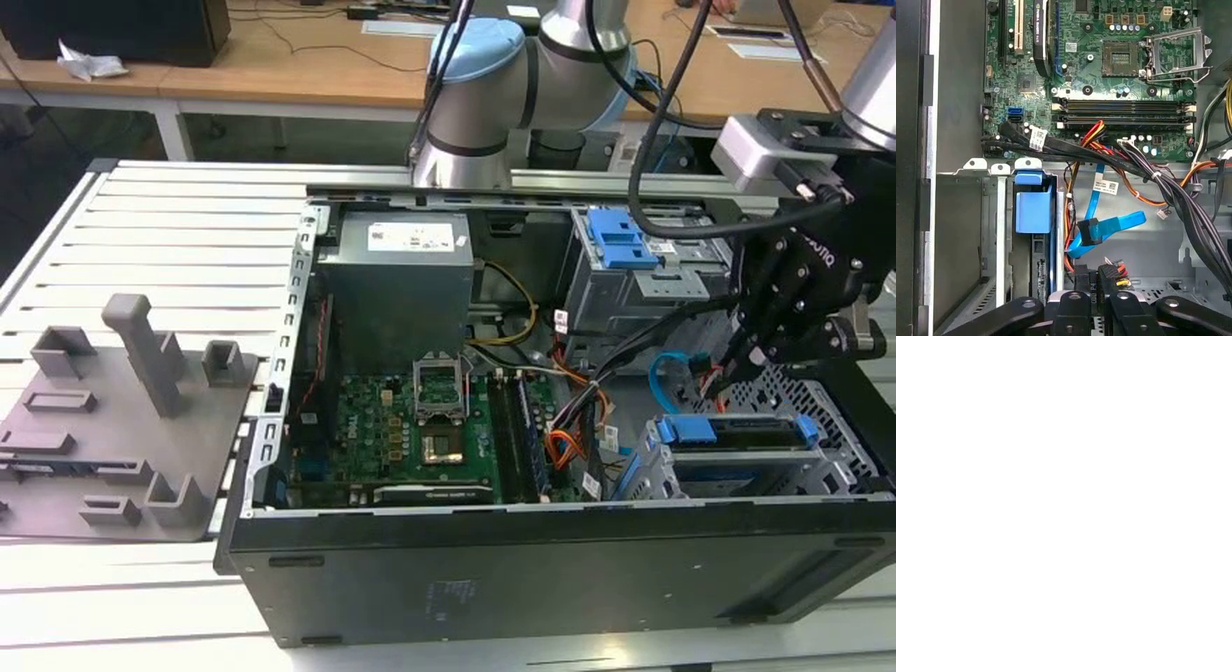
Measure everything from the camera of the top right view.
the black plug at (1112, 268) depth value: 155 millimeters.
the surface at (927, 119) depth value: 173 millimeters.
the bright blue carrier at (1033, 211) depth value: 179 millimeters.
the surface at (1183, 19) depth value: 318 millimeters.
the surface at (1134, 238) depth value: 329 millimeters.
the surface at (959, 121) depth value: 249 millimeters.
